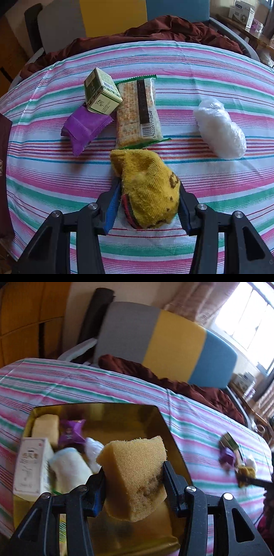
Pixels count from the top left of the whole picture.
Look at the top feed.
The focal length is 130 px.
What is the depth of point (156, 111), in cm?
13.4
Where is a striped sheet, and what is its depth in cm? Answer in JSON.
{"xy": [213, 69], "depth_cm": 18.8}
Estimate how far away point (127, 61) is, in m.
0.204
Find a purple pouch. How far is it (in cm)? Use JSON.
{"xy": [84, 129], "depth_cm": 12.3}
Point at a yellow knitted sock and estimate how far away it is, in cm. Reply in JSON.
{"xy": [148, 190], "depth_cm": 8.2}
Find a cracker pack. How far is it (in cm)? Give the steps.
Pixel: (138, 111)
Edge pixels: (116, 114), (156, 109)
Span in the image = sqrt((156 - 116)^2 + (114 - 109)^2) = 40 px
True span: about 4.4 cm
Depth = focal length * true span / span in the image = 130 * 4.4 / 40 = 14.3 cm
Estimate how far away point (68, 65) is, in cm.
22.1
